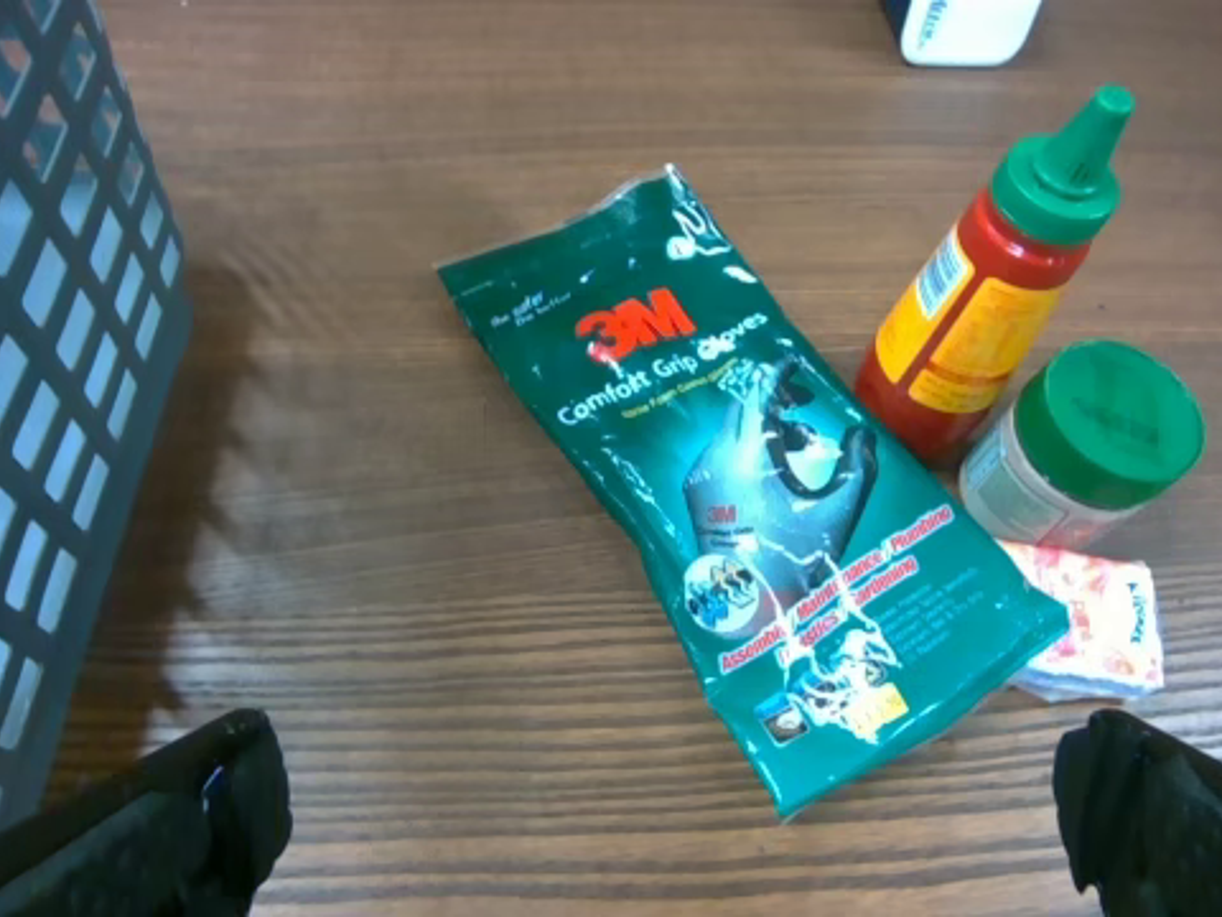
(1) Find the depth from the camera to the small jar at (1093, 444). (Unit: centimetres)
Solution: 30.6
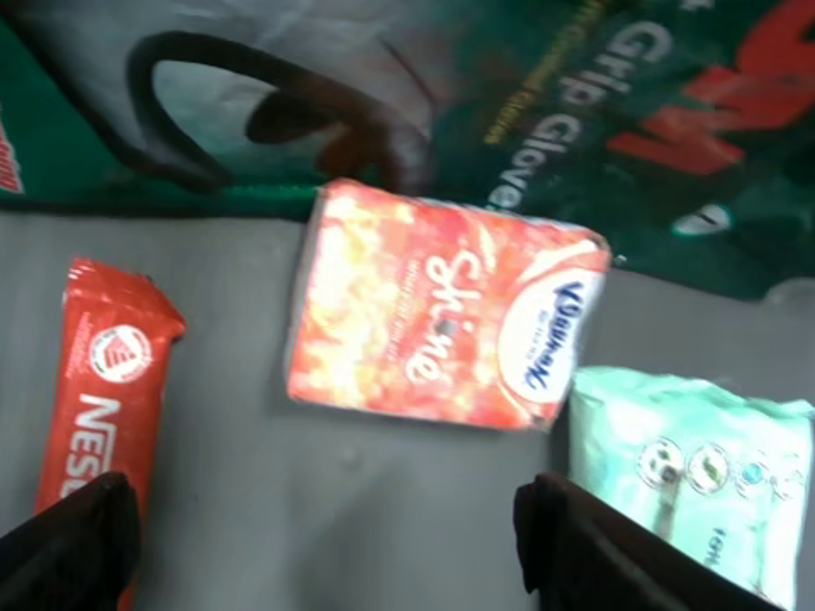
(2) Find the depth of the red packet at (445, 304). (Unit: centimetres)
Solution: 13.2
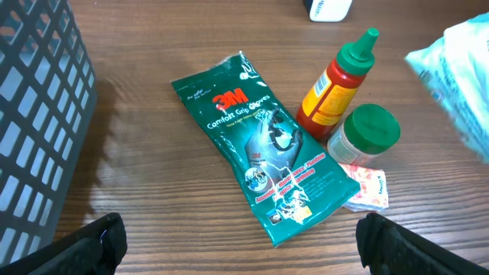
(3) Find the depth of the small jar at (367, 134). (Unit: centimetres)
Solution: 30.8
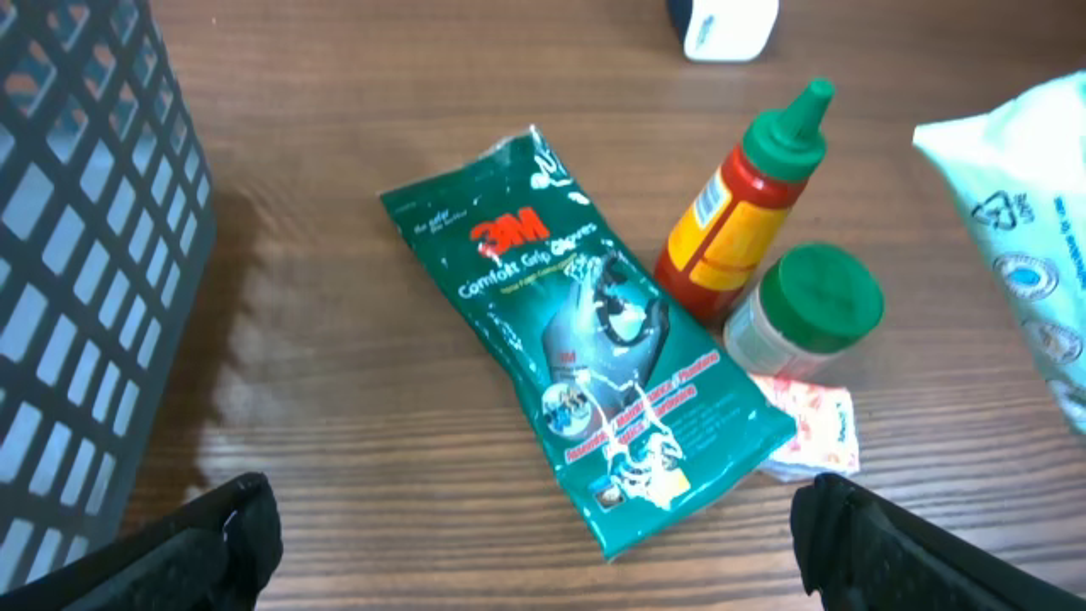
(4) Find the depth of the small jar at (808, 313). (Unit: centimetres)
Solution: 30.9
